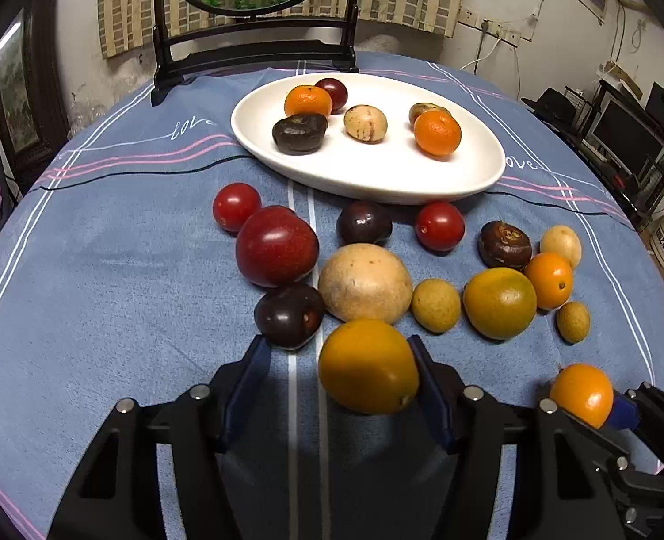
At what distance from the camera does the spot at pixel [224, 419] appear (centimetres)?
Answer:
6.6
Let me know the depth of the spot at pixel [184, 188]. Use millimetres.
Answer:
185
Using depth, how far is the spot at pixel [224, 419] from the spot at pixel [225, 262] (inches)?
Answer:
3.9
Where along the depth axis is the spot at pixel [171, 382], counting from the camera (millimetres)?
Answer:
107
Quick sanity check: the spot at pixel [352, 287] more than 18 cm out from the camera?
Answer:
no
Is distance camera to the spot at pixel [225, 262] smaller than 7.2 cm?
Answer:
no
